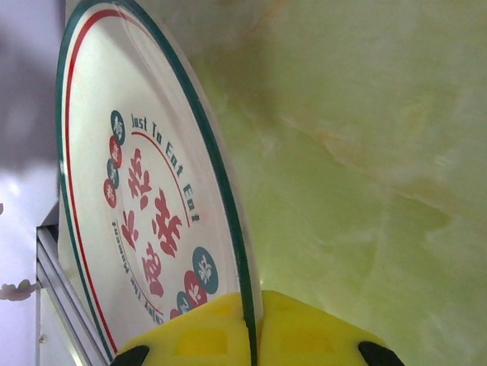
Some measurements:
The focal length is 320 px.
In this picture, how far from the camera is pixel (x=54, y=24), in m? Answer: 0.318 metres
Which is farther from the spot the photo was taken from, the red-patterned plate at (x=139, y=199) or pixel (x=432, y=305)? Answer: the red-patterned plate at (x=139, y=199)
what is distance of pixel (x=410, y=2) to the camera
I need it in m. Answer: 0.079 metres
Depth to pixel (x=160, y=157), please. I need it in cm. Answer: 14.0 centimetres
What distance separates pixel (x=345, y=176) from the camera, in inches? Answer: 3.8 inches
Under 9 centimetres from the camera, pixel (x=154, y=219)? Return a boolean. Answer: false
